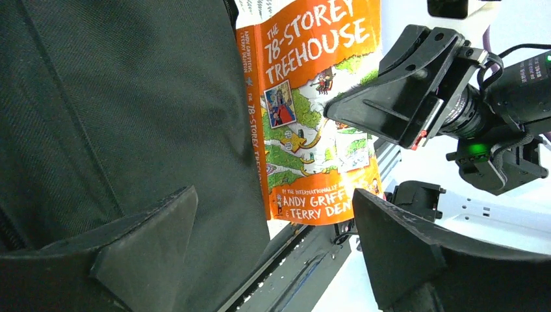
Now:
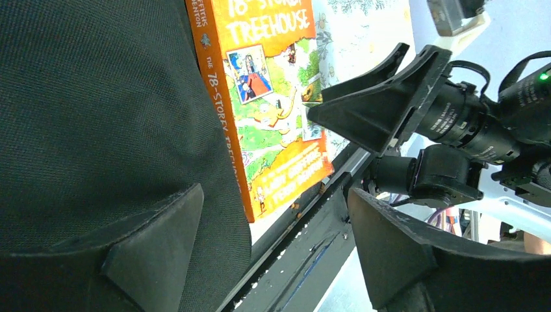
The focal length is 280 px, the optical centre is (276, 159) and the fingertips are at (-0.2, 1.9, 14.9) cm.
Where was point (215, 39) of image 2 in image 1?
[256, 81]
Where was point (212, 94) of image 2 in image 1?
[249, 120]
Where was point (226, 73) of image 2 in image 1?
[261, 105]
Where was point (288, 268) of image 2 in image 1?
[287, 275]
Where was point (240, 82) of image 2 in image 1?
[271, 112]
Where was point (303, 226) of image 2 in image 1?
[300, 240]
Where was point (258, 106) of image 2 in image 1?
[284, 132]
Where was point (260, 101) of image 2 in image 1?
[285, 128]
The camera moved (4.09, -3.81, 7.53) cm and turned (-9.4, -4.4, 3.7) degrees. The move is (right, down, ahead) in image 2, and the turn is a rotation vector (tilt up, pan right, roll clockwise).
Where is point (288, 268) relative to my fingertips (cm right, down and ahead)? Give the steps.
Match in image 1: (287, 275)
Lens distortion: small
With the camera's turn undone = (287, 275) rotated by (9.4, 4.4, -3.7) degrees = (313, 223)
Disparity in y = 223 - 268 = -45 px
Pixels from centre = 223 - 159 = 64 px
Depth = (focal length * move down - pixels from centre * move ahead) / disparity = (280 * (-3.81) - 64 * 7.53) / (-45) = (-1066.8 - 481.92) / (-45) = -1548.72 / (-45) = 34.4 cm
Right of the camera = (x - centre x) * depth / focal length = (288 - 276) * 34.4 / 280 = 1.5 cm
Down from the camera = (y - centre y) * depth / focal length = (268 - 159) * 34.4 / 280 = 13.4 cm
Offset = (right, down, depth) - fingertips = (1.5, 13.4, 34.4) - (-0.2, 1.9, 14.9) = (1.7, 11.5, 19.5) cm
Would the fingertips close on that exact spot? no
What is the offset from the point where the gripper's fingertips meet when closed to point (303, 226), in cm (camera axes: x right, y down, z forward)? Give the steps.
Match in image 1: (300, 240)
Lens distortion: small
With the camera's turn undone = (300, 240) rotated by (9.4, 4.4, -3.7) degrees = (324, 190)
Disparity in y = 190 - 226 = -36 px
Pixels from centre = 190 - 159 = 31 px
Depth = (focal length * move down - pixels from centre * move ahead) / disparity = (280 * (-3.81) - 31 * 7.53) / (-36) = (-1066.8 - 233.43) / (-36) = -1300.23 / (-36) = 36.1 cm
Right of the camera = (x - centre x) * depth / focal length = (303 - 276) * 36.1 / 280 = 3.5 cm
Down from the camera = (y - centre y) * depth / focal length = (226 - 159) * 36.1 / 280 = 8.6 cm
Offset = (right, down, depth) - fingertips = (3.5, 8.6, 36.1) - (-0.2, 1.9, 14.9) = (3.7, 6.7, 21.2) cm
Would the fingertips close on that exact spot? no
